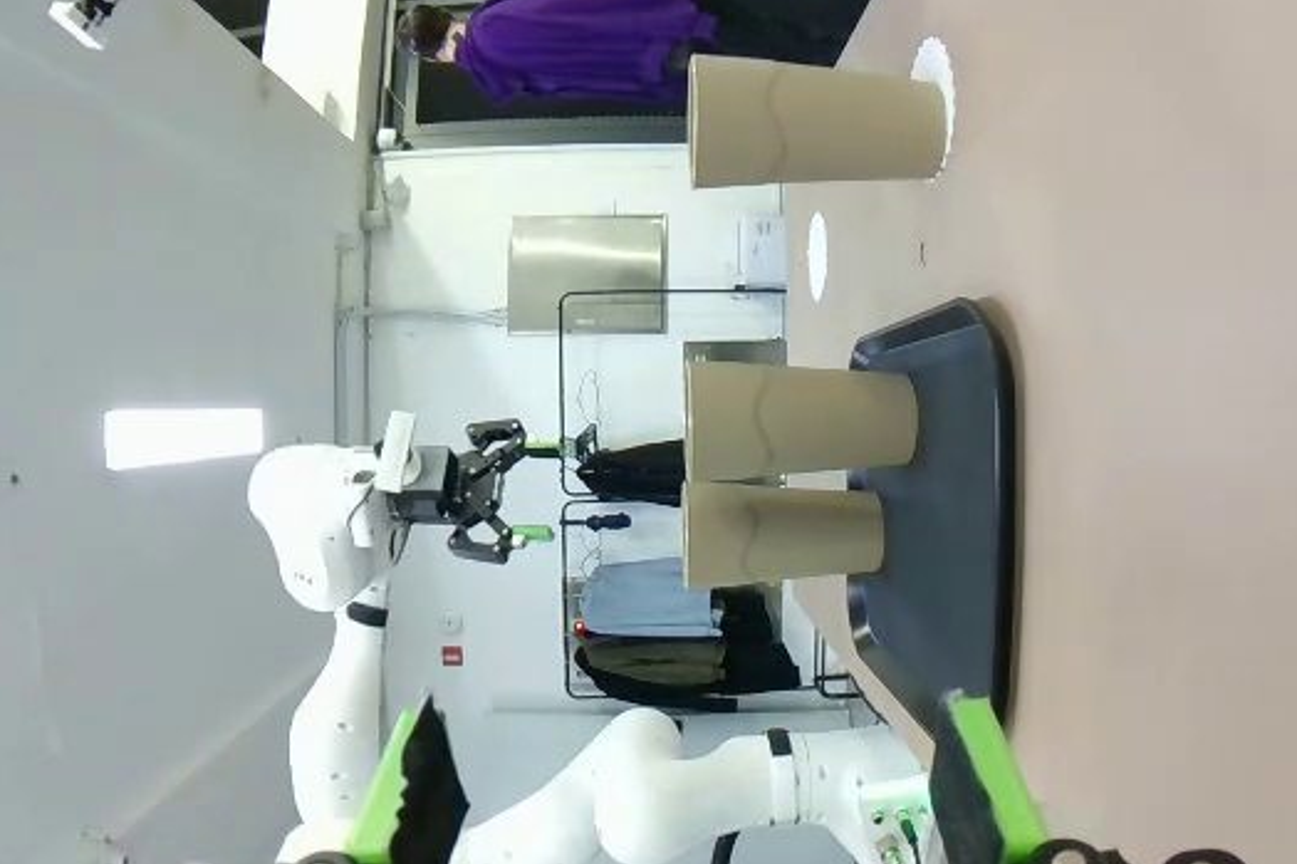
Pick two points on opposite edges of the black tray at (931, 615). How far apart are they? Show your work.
Actual span ≈ 26.2 cm
Edge pixels: (930, 313), (930, 729)
Span in the image = 729 − 313 = 416 px
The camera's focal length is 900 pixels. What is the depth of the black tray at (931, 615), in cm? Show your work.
Depth = focal length × actual span / span in the image = 900 × 26.2 / 416 = 56.7 cm
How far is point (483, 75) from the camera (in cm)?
227.1
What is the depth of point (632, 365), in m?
4.27
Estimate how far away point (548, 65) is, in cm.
225.0
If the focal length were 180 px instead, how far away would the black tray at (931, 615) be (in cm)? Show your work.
Depth = focal length × actual span / span in the image = 180 × 26.2 / 416 = 11.3 cm
